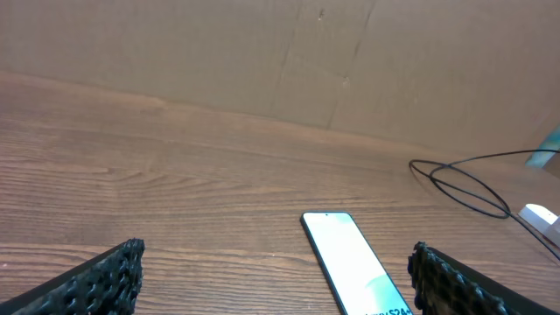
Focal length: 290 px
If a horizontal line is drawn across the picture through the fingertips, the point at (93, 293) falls below it.
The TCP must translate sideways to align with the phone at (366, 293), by 9 centimeters right.
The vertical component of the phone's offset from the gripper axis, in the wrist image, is 18 centimeters down.
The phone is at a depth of 29 centimeters.
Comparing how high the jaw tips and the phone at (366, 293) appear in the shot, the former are higher.
